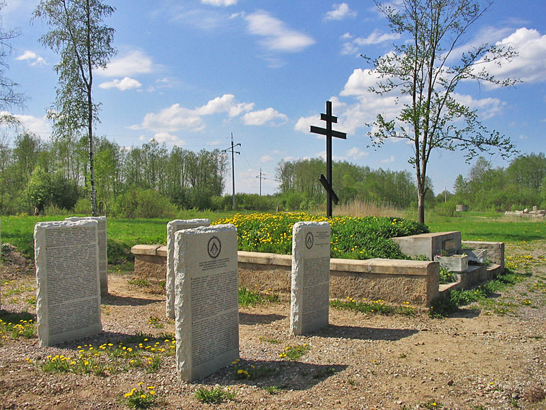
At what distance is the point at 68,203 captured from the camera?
97.0ft

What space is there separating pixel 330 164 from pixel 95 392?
374 inches

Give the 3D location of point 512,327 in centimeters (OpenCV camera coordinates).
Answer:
(327, 167, 592)

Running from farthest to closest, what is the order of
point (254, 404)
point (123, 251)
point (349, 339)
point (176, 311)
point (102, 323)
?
point (123, 251), point (102, 323), point (349, 339), point (176, 311), point (254, 404)

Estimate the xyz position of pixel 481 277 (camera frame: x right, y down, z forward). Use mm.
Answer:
(4324, 1507, 8984)

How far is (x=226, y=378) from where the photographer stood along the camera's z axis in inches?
166

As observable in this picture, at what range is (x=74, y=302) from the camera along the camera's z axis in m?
5.66

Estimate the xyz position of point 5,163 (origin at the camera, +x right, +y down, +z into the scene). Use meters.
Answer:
(-20.87, -3.23, 33.84)

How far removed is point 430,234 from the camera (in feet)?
30.8

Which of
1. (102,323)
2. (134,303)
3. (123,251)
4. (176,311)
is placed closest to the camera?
(176,311)

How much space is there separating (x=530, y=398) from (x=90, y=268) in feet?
17.2

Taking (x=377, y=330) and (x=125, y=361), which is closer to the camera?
(x=125, y=361)

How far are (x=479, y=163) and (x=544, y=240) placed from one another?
104 ft

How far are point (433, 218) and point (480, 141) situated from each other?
1208 cm

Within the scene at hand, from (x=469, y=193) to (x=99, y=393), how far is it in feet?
147

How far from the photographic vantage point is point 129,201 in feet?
83.4

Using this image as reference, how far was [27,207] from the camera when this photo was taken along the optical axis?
28.7 metres

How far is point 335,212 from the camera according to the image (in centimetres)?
1488

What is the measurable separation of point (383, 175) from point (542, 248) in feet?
95.6

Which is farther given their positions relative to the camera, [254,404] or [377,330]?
[377,330]

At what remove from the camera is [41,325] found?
532cm

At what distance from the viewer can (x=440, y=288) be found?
719 cm

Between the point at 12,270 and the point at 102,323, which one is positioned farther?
the point at 12,270
